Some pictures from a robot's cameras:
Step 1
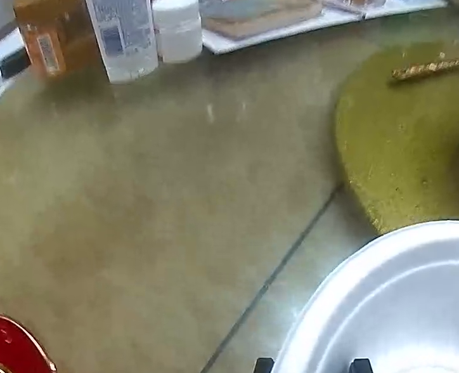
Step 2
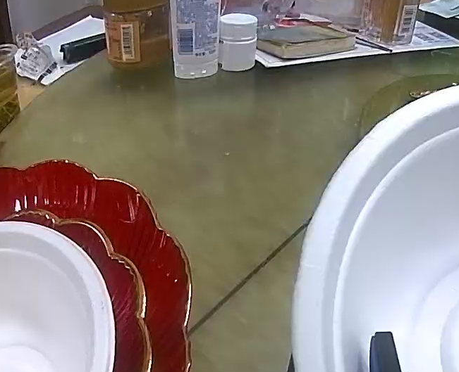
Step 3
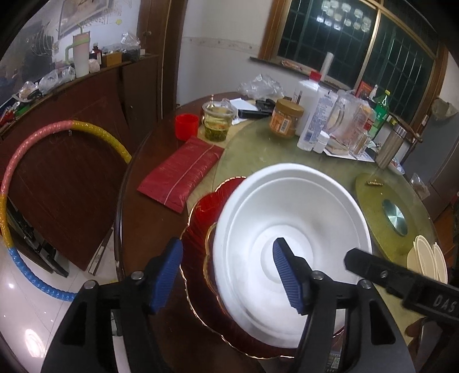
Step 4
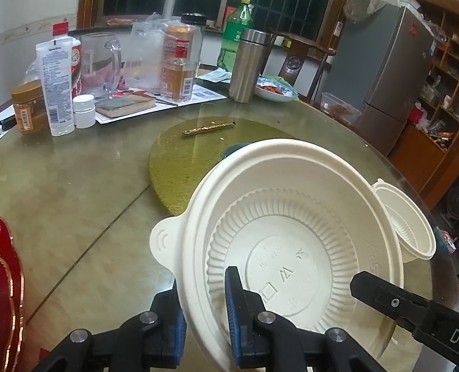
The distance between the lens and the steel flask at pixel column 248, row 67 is 0.495 m.
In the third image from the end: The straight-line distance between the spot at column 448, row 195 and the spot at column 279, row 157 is 0.222 m.
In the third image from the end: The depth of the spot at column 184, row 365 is 0.131 m.
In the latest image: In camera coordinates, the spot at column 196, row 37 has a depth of 0.429 m.
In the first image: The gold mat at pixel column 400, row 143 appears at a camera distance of 0.234 m.
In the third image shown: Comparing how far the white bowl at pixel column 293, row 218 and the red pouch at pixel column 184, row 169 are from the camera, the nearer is the white bowl.
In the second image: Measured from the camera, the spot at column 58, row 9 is 1.628 m away.
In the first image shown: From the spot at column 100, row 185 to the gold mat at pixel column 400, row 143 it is 0.200 m.
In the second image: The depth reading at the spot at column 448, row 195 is 0.123 m.
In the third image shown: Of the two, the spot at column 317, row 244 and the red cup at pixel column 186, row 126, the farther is the red cup at pixel column 186, row 126.
